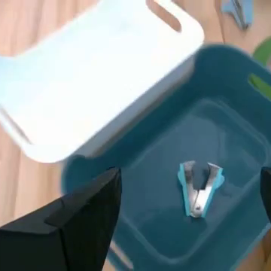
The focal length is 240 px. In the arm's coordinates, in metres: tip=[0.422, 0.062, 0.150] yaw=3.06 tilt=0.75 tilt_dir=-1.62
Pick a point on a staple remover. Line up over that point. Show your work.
Staple remover: at (202, 199)
Going straight down, the gripper lands at: (186, 215)
Offset right in the image ≈ 0.017 m
Offset up in the image ≈ 0.014 m
Image right, in the arm's axes = (cos(yaw), sin(yaw)) = (cos(3.06), sin(3.06)) = (-0.997, 0.082)
Image up, in the arm's axes = (-sin(yaw), cos(yaw)) = (-0.082, -0.997)
Move = offset right × image right + offset up × image up = 0.017 × (-0.997, 0.082) + 0.014 × (-0.082, -0.997) = (-0.018, -0.013) m
Target = tip + move = (0.422, 0.062) + (-0.018, -0.013) = (0.404, 0.049) m
Distance to move = √((-0.018)² + (-0.013)²) = 0.022 m
Lined up before the move (within 0.02 m)? 0.022 ≥ 0.02, so no
